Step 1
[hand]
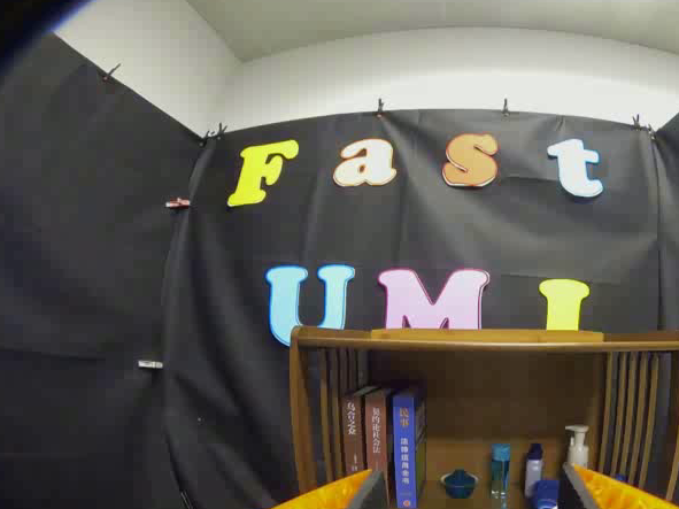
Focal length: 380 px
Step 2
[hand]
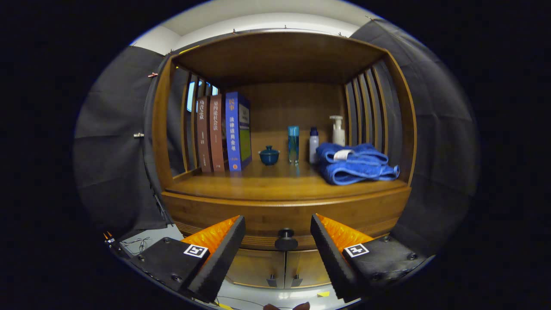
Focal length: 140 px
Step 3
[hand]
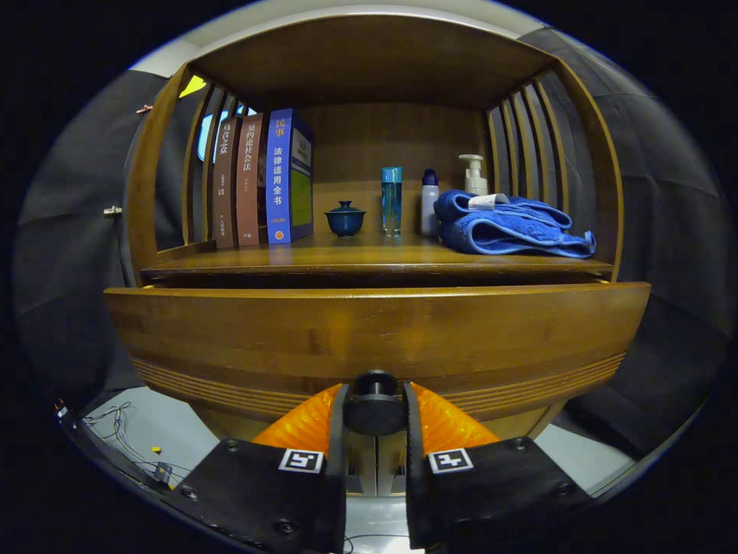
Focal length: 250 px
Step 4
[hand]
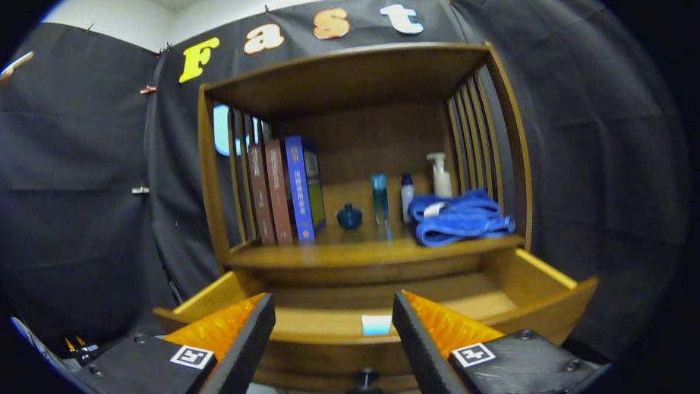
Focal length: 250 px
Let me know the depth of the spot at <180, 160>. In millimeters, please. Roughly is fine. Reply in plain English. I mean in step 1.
Somewhere near 1552 millimeters.
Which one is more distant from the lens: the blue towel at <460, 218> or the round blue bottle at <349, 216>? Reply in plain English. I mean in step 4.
The round blue bottle is further.
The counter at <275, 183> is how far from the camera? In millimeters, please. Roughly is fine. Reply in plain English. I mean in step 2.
Somewhere near 294 millimeters.
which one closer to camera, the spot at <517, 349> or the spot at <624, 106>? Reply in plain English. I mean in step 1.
Closer: the spot at <517, 349>
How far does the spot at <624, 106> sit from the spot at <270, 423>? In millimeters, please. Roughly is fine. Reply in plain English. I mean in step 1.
Roughly 2109 millimeters.
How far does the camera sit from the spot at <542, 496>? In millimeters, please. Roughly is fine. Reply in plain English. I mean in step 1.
That's 410 millimeters.
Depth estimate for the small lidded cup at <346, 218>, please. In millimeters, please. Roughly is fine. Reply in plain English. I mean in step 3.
405 millimeters from the camera.
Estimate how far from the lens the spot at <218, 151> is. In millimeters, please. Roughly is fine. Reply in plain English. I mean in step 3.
Roughly 305 millimeters.
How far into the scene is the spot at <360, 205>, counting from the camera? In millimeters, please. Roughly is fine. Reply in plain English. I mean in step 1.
About 1306 millimeters from the camera.
